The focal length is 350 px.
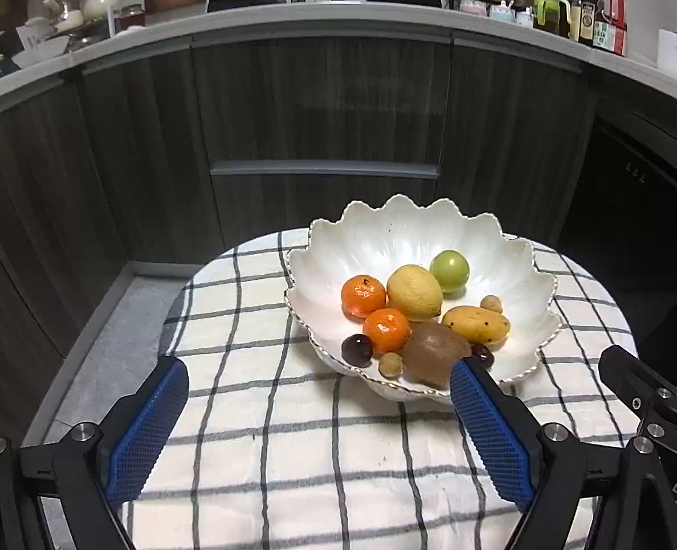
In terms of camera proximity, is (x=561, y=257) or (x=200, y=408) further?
(x=561, y=257)

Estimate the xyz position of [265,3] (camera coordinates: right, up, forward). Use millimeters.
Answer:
(-192, 756, 750)

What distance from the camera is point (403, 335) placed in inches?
12.78

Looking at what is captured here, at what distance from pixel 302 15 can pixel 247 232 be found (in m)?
0.614

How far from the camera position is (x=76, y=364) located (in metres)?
0.802

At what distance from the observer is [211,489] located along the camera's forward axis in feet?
0.769

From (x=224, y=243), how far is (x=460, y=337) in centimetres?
86.7

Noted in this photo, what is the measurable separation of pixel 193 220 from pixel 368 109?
0.595 metres

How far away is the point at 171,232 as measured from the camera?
3.300ft

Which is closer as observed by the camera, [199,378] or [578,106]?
[199,378]

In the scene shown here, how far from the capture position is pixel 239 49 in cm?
65.4

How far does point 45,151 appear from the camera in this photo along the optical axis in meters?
0.618

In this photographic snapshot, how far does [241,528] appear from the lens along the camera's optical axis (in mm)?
211

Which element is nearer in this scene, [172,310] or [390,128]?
[172,310]

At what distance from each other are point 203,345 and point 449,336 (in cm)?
24.9

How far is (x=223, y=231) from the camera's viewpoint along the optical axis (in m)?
0.993

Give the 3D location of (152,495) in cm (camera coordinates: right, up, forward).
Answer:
(-15.2, -18.6, 22.1)

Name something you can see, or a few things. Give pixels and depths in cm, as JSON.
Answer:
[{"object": "white scalloped bowl", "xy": [380, 230], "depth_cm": 45.4}, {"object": "mango", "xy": [474, 324], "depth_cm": 31.8}, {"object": "kiwi", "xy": [435, 352], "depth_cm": 28.9}, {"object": "green fruit", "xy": [449, 269], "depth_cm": 37.9}, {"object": "counter", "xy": [323, 19], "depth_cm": 59.6}, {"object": "checked cloth", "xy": [300, 446], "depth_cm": 27.3}]
